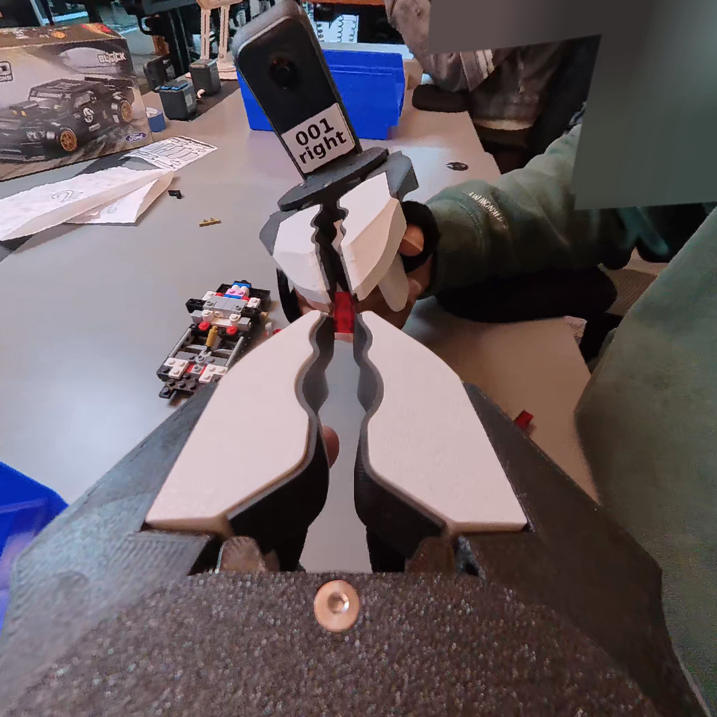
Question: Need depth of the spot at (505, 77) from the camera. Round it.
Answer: Maybe 0.87 m.

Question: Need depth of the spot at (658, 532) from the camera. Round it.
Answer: Maybe 0.20 m.

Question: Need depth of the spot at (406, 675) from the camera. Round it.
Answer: Maybe 0.04 m.

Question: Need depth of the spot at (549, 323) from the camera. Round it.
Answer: Maybe 0.34 m.

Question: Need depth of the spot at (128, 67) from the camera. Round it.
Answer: Maybe 0.51 m.

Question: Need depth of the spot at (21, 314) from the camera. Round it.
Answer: Maybe 0.32 m.

